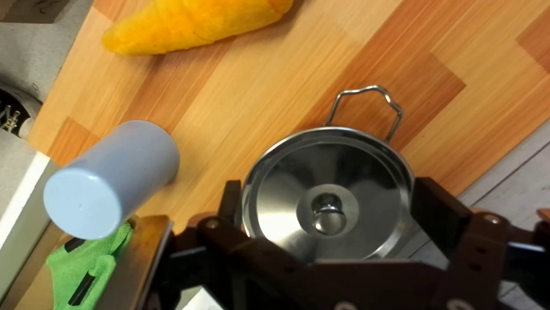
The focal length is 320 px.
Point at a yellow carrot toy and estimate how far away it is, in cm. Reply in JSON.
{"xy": [174, 25], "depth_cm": 15.3}
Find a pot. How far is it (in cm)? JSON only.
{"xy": [327, 190], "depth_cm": 17.6}
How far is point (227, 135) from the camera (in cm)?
20.2
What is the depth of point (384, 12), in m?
0.170
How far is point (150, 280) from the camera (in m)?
0.083
